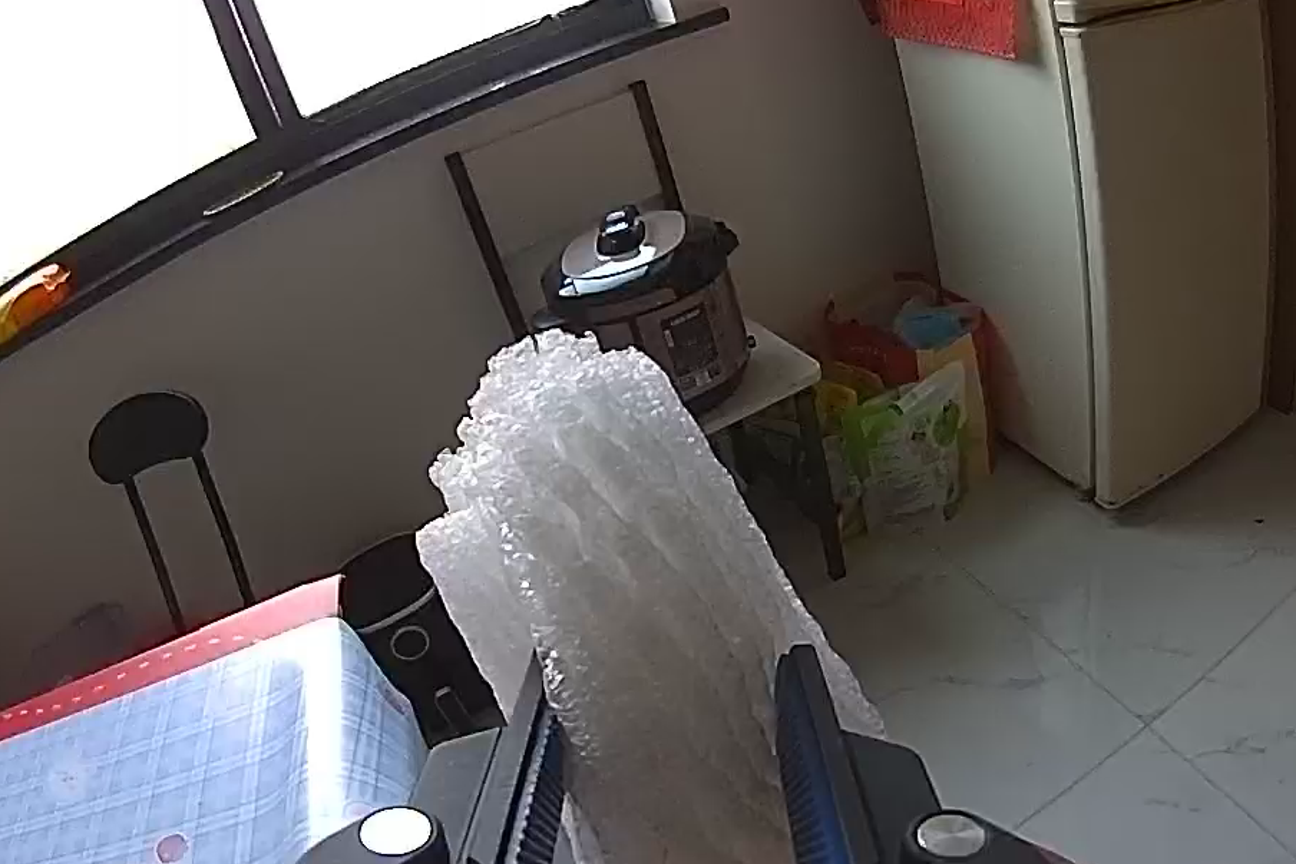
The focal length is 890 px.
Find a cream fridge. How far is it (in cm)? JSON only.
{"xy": [1100, 171], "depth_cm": 109.7}
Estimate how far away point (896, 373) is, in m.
1.54
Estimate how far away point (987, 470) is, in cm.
163.3
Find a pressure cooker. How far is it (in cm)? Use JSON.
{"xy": [645, 280], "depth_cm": 116.4}
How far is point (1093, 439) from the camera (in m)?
1.39
